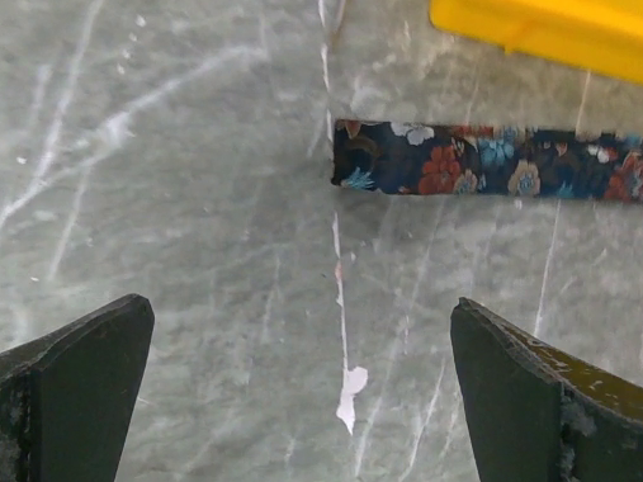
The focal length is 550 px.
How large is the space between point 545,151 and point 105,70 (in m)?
0.250

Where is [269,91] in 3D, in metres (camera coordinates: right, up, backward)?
(-0.029, 0.082, -0.301)

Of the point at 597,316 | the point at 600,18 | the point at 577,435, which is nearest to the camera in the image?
the point at 577,435

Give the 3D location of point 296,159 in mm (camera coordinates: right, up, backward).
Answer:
(-14, 44, -298)

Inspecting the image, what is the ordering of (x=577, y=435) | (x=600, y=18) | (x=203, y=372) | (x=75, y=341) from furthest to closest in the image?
1. (x=600, y=18)
2. (x=203, y=372)
3. (x=75, y=341)
4. (x=577, y=435)

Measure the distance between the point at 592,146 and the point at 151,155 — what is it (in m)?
0.258

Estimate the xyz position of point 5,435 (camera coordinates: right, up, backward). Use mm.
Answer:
(-47, -29, -81)

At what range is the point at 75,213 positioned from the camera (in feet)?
0.863

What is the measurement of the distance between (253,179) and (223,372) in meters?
0.100

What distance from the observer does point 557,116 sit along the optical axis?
1.153 feet

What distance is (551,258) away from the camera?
330 millimetres

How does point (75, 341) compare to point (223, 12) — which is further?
point (223, 12)

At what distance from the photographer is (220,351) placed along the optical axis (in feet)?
0.884

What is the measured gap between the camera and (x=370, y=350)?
0.290m

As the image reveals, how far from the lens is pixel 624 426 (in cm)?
6.6

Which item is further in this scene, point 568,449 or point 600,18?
point 600,18

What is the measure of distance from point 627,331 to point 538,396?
0.291 meters

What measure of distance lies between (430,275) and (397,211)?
0.041m

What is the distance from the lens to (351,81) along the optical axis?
0.316 meters

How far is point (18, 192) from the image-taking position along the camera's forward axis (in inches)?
10.15

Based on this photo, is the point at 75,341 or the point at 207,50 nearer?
the point at 75,341

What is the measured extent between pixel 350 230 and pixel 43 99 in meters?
0.169

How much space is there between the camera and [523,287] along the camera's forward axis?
322 mm
